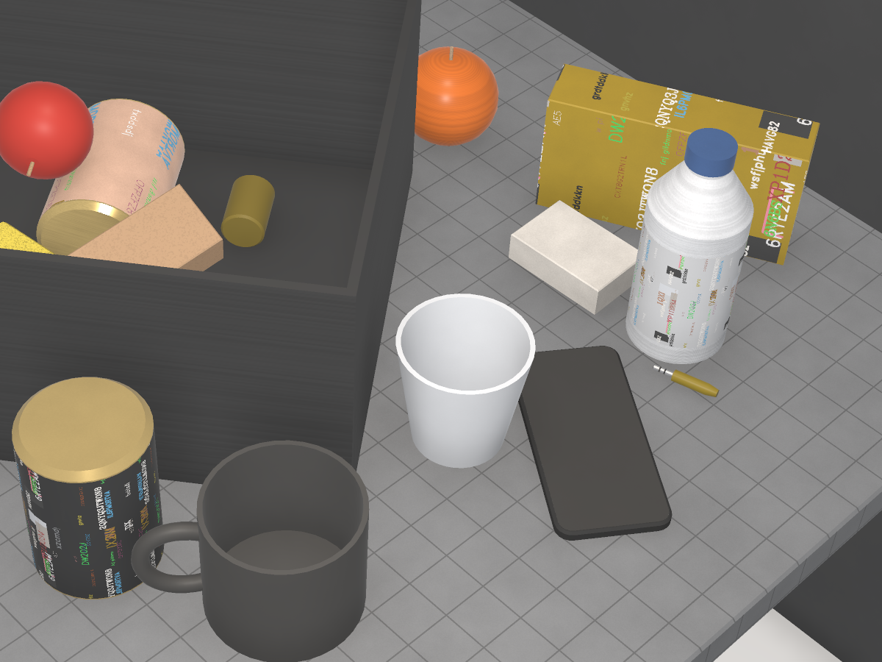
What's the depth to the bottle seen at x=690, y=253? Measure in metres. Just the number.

1.110

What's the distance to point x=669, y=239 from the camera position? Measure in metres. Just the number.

1.109

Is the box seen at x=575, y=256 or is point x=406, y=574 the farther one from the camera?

box seen at x=575, y=256

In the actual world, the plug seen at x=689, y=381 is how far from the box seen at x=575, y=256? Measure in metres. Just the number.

0.118

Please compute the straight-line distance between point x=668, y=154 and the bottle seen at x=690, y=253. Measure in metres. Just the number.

0.123

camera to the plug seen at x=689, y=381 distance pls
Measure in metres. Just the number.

1.158

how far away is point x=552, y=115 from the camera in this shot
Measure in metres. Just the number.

1.219

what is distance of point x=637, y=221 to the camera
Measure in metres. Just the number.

1.259

